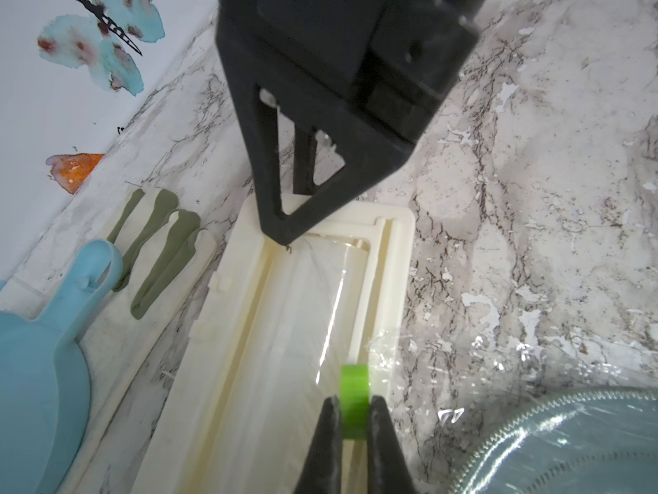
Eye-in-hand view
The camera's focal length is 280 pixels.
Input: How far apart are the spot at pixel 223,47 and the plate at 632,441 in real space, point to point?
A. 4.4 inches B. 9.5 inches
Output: B. 9.5 inches
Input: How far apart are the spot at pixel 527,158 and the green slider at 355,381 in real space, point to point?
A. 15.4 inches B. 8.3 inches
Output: B. 8.3 inches
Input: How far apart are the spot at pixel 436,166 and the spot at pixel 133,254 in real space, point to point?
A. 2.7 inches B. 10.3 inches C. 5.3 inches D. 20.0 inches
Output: B. 10.3 inches
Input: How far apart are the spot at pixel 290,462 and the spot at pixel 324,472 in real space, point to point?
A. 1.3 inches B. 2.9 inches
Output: B. 2.9 inches
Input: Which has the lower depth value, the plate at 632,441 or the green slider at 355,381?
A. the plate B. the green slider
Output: B. the green slider
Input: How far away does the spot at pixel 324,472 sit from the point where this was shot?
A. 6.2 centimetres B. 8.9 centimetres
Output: A. 6.2 centimetres
